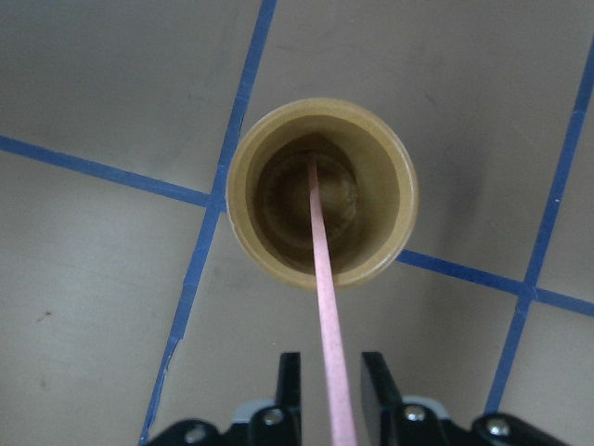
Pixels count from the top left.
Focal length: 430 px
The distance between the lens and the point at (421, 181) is 12 inches.
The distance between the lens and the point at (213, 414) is 12 inches.
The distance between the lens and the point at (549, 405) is 13 inches.
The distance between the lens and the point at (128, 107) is 12 inches.
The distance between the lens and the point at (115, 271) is 12 inches.
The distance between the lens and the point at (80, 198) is 12 inches.
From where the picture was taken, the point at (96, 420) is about 12 inches away.
